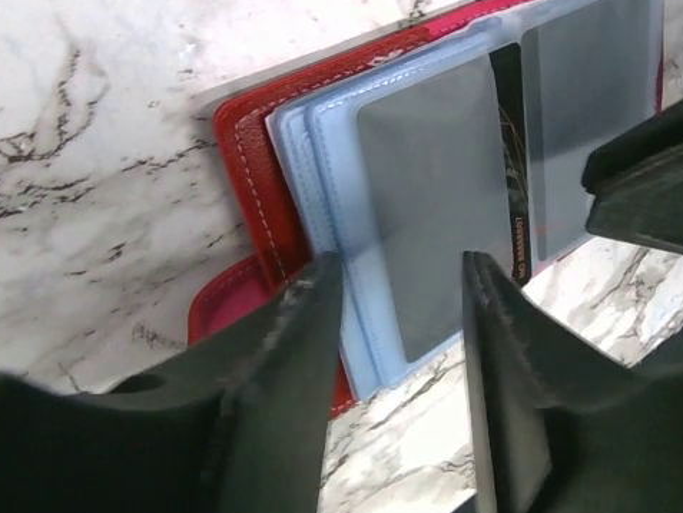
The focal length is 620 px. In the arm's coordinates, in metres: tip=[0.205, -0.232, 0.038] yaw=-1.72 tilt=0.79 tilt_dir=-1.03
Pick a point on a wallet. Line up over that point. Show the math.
Wallet: at (249, 156)
Spot straight below the gripper: (371, 241)
Error right in the picture ≈ -0.027 m
Error up in the picture ≈ 0.028 m
Picture right, in the arm's axes = (cos(yaw), sin(yaw)) = (cos(-1.72), sin(-1.72)) = (-0.149, -0.989)
Picture up, in the arm's axes = (-sin(yaw), cos(yaw)) = (0.989, -0.149)
Move = error right × picture right + error up × picture up = -0.027 × (-0.149, -0.989) + 0.028 × (0.989, -0.149) = (0.032, 0.023) m
New position = tip + move = (0.205, -0.232) + (0.032, 0.023) = (0.237, -0.209) m
Distance to move = √(0.032² + 0.023²) = 0.039 m
Lined up before moving (within 0.02 m)? 0.039 ≥ 0.02, so no
